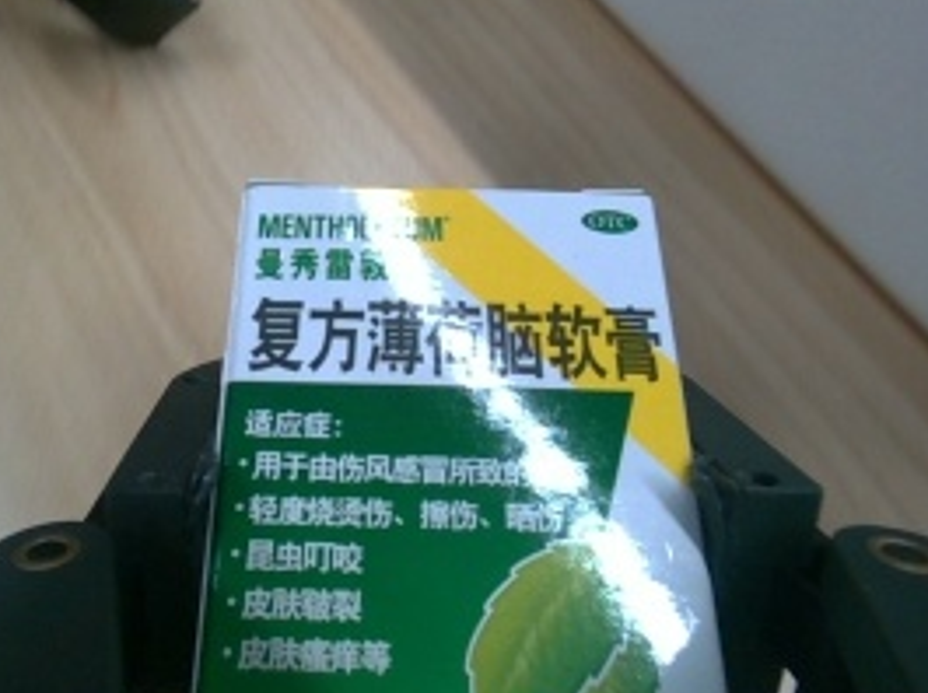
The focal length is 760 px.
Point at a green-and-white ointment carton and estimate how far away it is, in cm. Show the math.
Location: (464, 638)
Opposite edges: (218, 486), (688, 486)
Size in the image = 688 − 218 = 470 px
Actual size ≈ 4.6 cm
Distance from the camera = focal length × actual size / size in the image = 760 × 4.6 / 470 = 7.4 cm
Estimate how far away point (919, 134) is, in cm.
13.9
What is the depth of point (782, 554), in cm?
7.2
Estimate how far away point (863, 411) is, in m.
0.15
